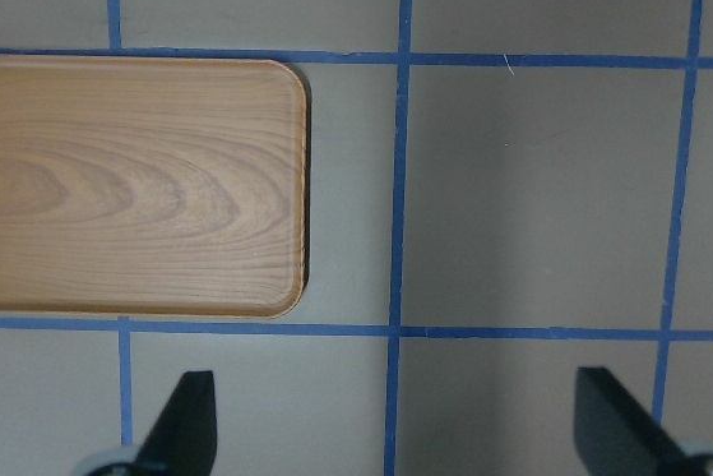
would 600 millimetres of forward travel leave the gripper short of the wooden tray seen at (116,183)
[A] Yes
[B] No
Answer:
[B]
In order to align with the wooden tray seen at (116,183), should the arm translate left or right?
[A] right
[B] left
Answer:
[B]
